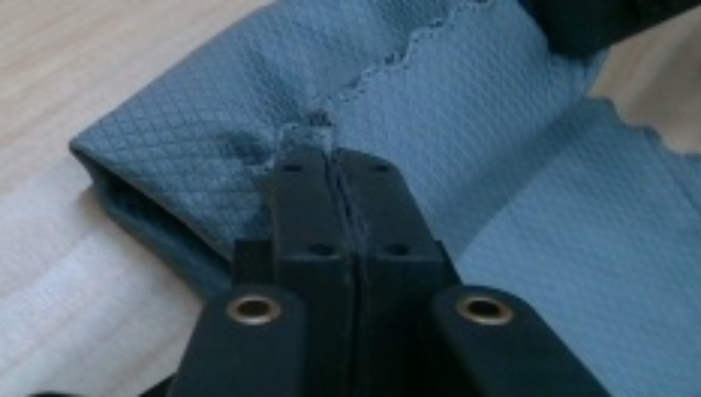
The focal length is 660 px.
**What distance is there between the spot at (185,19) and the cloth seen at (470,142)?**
84 millimetres.

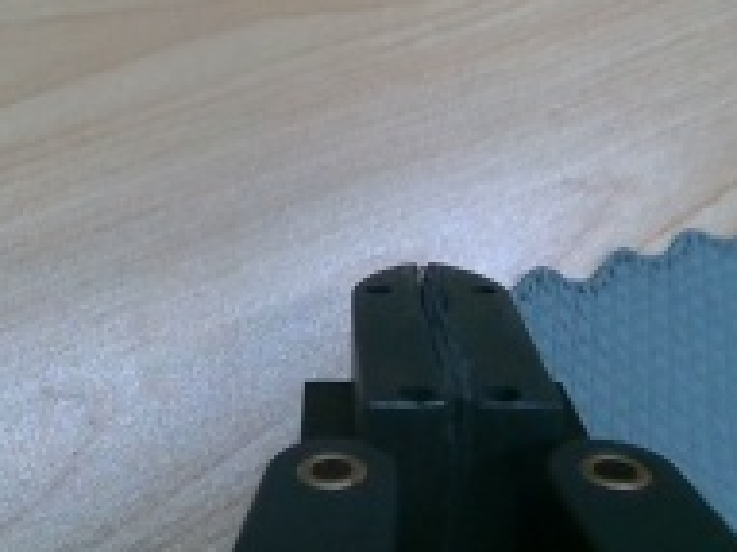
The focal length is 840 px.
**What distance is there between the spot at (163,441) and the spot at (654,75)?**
105 millimetres.

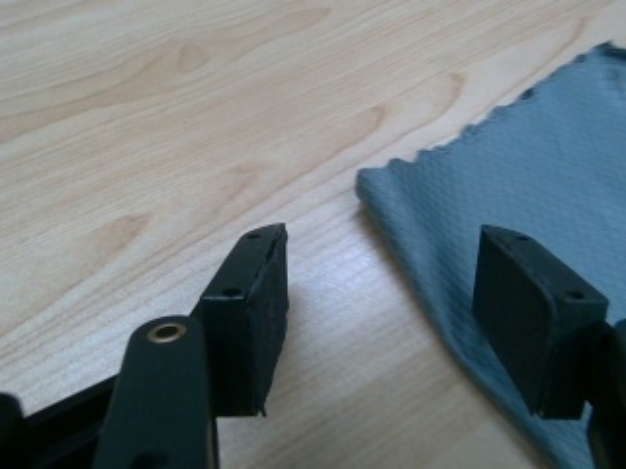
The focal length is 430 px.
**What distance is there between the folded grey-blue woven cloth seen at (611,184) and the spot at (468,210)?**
48 millimetres.

